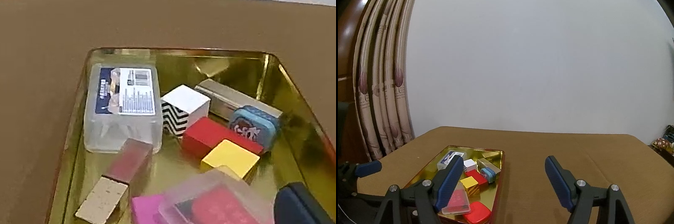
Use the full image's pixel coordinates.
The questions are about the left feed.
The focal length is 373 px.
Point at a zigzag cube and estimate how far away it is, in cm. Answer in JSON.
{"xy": [184, 115], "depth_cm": 28.7}
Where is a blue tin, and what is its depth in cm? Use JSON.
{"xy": [255, 126], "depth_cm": 27.1}
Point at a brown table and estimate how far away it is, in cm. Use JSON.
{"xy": [2, 103], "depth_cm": 35.4}
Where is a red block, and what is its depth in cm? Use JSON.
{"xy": [211, 138], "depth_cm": 27.4}
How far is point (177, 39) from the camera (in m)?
0.465
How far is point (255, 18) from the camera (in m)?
0.522
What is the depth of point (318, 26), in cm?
49.8
